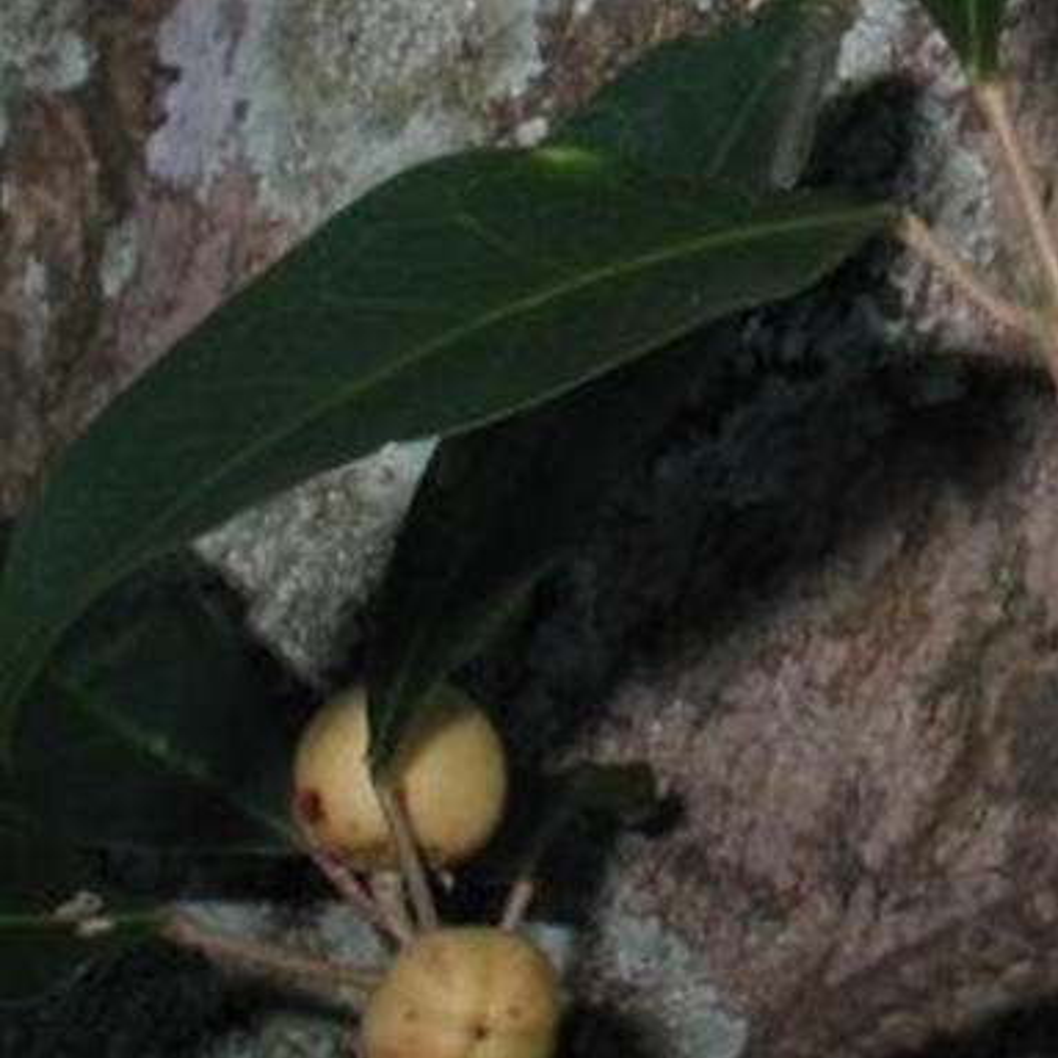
the pale cream fruit at [421, 780] breadth: 1.6 cm.
the pale cream fruit at [421, 780] depth estimate: 40.5 cm.
